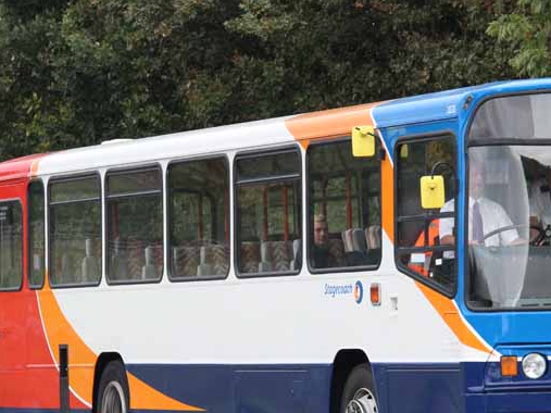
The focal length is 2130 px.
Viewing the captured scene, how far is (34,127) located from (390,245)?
17911 millimetres

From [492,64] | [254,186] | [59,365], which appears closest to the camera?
[254,186]

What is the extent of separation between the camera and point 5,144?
113 feet

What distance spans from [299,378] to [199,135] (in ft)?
9.63

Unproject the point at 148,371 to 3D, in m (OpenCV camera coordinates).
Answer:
(-1.19, 1.55, 20.07)

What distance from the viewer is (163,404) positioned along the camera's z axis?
19.7 m

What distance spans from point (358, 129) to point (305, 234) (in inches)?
54.4

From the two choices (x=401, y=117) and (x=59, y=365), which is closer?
(x=401, y=117)

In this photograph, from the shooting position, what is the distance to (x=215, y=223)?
744 inches

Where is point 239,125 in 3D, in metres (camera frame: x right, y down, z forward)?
(-0.32, -0.71, 18.83)

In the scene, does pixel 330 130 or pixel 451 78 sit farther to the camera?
pixel 451 78

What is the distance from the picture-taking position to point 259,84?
95.2 feet

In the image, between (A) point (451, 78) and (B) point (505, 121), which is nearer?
(B) point (505, 121)

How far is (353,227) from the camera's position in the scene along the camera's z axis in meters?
16.7

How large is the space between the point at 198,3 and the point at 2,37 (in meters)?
5.97

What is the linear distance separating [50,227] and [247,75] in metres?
7.36

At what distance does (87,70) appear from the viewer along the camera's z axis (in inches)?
1244

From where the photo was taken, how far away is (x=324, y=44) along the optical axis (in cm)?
2785

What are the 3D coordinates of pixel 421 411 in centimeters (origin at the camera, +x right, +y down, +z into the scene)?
(107, 150, 1558)

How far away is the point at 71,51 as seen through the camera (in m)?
32.0

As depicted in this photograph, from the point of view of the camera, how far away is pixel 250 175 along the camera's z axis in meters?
18.4

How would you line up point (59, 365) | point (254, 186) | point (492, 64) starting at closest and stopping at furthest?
point (254, 186)
point (59, 365)
point (492, 64)

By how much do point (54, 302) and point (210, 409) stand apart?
11.7 feet
